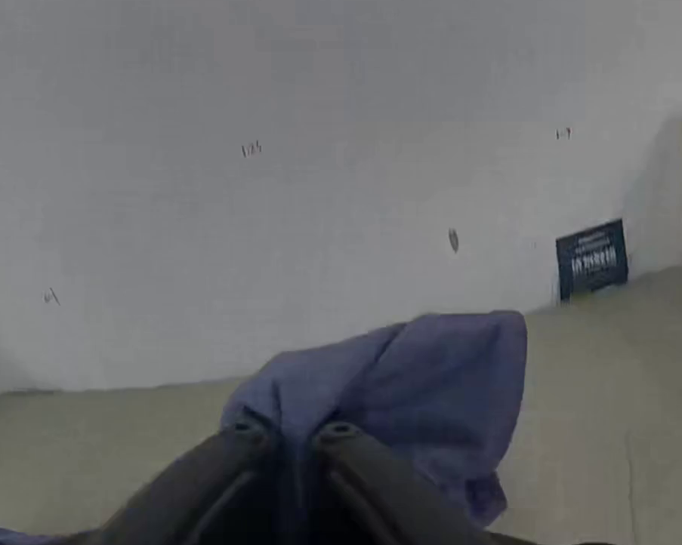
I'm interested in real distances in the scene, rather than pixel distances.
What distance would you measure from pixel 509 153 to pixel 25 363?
1.372 meters

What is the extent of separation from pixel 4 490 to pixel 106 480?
26.4 cm

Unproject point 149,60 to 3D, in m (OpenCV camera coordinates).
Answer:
(-0.365, -0.404, 0.701)

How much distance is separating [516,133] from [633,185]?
31.3 cm

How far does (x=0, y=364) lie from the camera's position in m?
1.037

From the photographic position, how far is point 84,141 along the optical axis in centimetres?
76.6

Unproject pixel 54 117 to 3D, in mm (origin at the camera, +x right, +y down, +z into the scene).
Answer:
(-615, -323, 743)

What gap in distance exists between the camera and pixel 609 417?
1.766ft

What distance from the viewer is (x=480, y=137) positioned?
76.1 centimetres

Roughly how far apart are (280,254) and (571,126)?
2.105 ft

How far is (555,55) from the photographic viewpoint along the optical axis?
0.690 m

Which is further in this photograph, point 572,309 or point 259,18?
point 572,309

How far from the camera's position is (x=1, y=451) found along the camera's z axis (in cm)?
75.5

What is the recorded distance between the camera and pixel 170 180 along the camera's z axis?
0.798 m

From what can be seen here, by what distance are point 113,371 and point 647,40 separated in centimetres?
147.4

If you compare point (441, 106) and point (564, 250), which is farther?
point (564, 250)

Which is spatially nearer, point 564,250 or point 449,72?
point 449,72

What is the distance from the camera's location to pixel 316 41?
0.692 m

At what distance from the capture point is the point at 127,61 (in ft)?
2.299

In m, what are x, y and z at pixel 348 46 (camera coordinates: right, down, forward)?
(0.020, -0.402, 0.696)

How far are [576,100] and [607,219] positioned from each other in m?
0.265
